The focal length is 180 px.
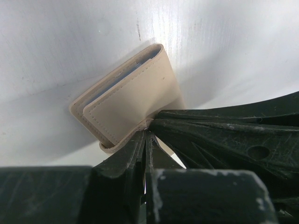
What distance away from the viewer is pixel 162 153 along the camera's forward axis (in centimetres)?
9.4

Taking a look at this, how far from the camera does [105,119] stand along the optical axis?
129 millimetres

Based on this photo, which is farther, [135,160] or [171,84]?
[171,84]

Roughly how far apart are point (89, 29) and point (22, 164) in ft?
0.337

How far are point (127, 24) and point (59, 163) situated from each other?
115 mm

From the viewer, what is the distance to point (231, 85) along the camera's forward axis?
218 mm

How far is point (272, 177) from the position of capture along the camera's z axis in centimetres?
8.4

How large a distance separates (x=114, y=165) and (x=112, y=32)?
0.277 ft

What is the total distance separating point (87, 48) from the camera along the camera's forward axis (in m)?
0.113

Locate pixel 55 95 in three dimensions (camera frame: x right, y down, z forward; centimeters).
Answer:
(-6.1, -1.2, 11.6)

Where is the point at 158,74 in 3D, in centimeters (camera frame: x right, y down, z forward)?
(0.5, -2.8, 13.2)

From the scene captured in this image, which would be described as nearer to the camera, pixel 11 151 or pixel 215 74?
pixel 11 151

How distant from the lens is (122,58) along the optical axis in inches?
5.07

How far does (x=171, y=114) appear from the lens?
0.143m

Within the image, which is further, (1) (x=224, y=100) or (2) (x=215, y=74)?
(1) (x=224, y=100)

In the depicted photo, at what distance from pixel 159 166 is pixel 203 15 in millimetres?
130

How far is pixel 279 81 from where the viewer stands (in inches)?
11.20

